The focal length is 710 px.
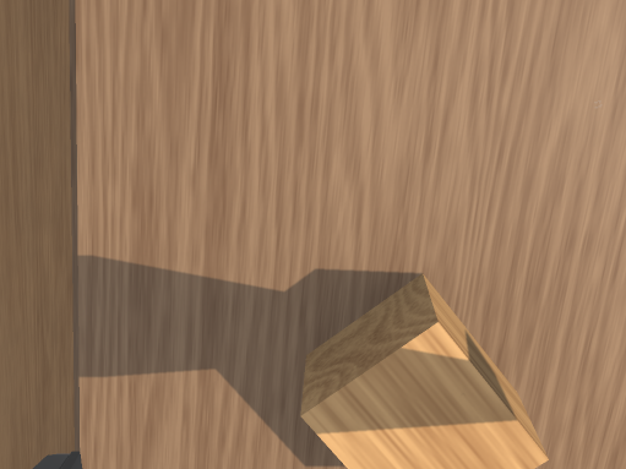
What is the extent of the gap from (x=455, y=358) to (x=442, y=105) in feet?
0.163

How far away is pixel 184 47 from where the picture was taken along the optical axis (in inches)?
5.53

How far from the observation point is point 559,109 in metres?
0.141

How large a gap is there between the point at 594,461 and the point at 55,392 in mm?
623

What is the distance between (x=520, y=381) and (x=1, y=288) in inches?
19.07

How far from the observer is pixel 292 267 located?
0.153m

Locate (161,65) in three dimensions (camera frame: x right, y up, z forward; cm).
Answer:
(-3.0, 3.4, 14.2)

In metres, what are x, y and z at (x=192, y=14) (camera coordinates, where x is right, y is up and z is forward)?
(-0.023, 0.043, 0.138)

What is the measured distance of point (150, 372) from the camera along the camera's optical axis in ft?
0.532

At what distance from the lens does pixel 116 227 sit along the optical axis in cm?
15.2

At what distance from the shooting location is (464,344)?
0.454ft

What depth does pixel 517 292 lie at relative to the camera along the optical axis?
153 millimetres

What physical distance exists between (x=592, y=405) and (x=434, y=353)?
54 mm

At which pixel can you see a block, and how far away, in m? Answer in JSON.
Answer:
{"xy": [418, 410], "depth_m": 0.134}

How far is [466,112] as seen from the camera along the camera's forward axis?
14.2 centimetres
